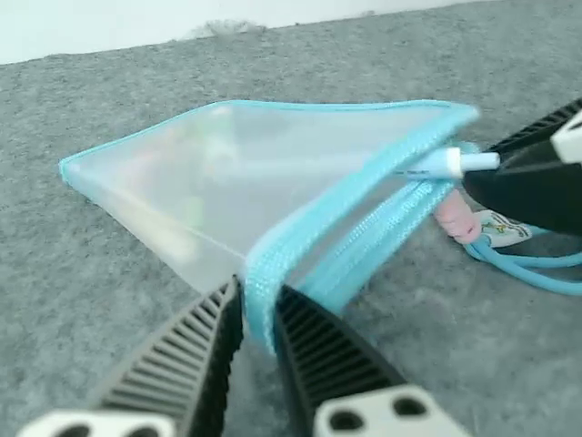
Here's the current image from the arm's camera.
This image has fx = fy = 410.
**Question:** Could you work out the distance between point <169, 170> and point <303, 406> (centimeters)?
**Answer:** 19.7

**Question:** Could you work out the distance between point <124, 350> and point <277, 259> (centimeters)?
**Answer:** 12.2

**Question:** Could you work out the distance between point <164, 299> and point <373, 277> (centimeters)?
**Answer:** 11.2

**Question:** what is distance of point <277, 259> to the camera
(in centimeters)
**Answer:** 11.8

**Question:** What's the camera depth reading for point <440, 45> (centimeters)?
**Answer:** 39.1

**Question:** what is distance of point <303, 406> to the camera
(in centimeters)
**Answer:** 7.9

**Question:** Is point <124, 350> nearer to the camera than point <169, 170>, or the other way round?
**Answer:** point <124, 350>

